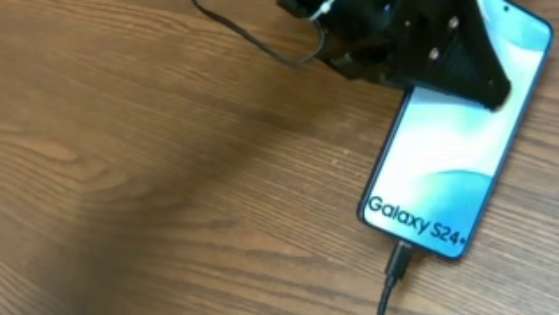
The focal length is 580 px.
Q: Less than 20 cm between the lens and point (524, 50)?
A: No
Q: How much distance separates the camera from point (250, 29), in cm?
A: The camera is 50.8 cm from point (250, 29).
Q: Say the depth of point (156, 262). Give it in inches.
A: Roughly 17.8 in.
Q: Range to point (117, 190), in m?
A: Its depth is about 0.495 m.
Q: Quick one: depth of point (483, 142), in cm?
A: Somewhere near 36.6 cm.
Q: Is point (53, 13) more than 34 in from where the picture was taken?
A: No
